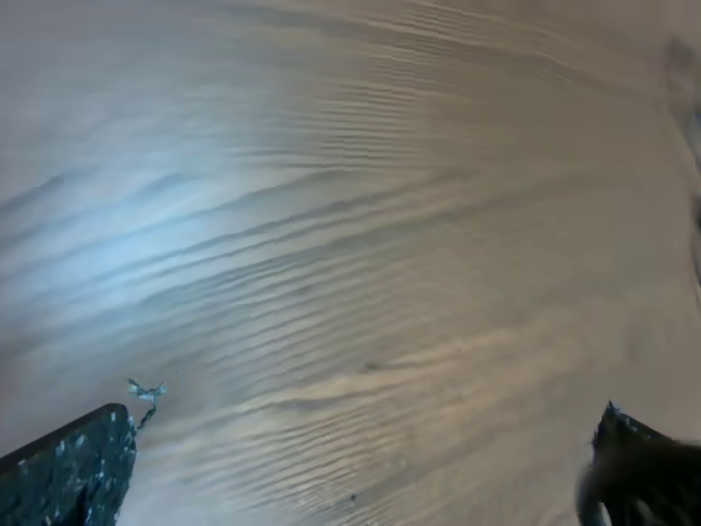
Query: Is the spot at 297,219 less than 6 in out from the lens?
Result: no
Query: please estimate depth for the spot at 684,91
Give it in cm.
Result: Roughly 56.4 cm.
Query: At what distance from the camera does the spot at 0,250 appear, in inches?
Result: The camera is 7.6 in from the spot at 0,250.
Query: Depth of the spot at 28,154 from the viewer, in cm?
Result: Its depth is about 20.0 cm.
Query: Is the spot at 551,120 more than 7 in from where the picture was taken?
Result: yes
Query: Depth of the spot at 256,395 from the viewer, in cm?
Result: I'd say 25.1 cm.
